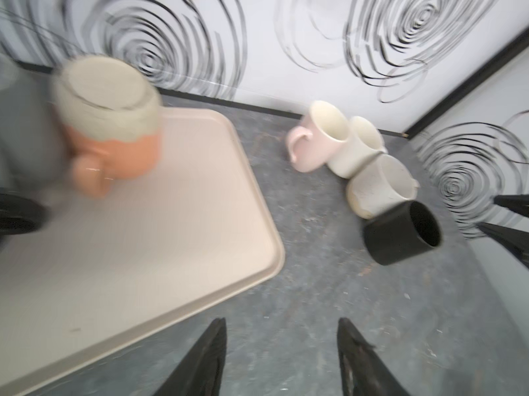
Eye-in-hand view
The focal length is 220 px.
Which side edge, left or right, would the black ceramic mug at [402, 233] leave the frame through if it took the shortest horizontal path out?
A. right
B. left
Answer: A
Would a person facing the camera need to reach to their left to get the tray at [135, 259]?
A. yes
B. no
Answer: B
